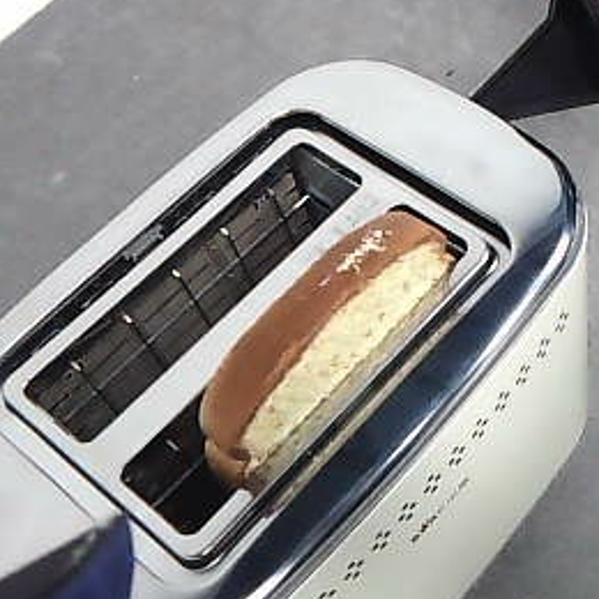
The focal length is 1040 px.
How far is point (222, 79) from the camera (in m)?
0.684
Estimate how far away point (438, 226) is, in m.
0.383
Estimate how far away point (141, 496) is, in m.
0.340
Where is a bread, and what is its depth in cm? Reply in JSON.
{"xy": [365, 293], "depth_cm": 32.2}
